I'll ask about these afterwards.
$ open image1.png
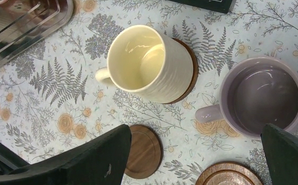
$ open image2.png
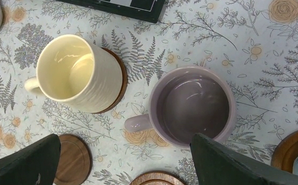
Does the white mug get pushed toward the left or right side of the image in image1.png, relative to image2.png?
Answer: right
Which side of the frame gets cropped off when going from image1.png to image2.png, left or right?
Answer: left
